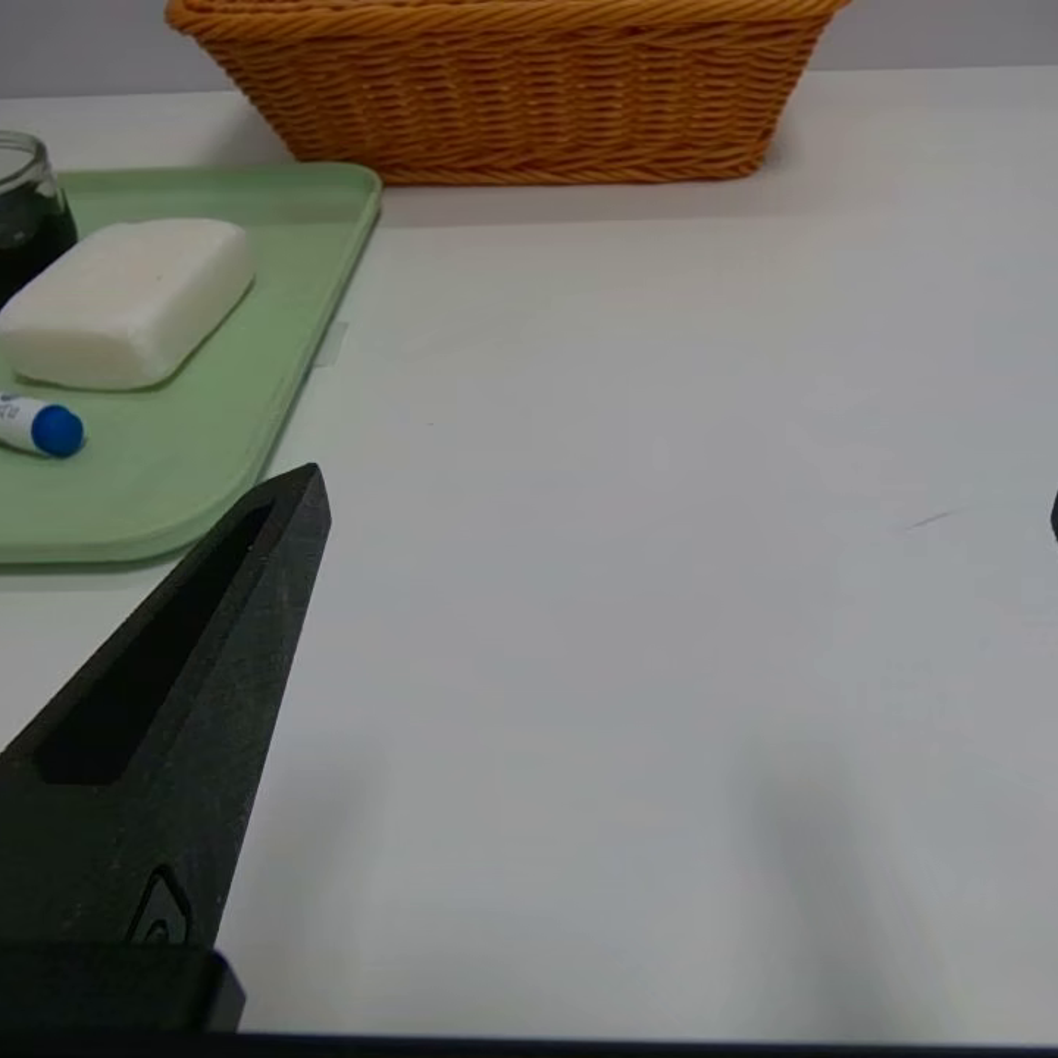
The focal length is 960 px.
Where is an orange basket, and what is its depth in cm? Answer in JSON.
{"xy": [510, 90], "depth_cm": 41.5}
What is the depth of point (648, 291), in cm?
37.8
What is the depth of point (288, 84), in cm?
41.4
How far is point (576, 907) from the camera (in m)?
0.191
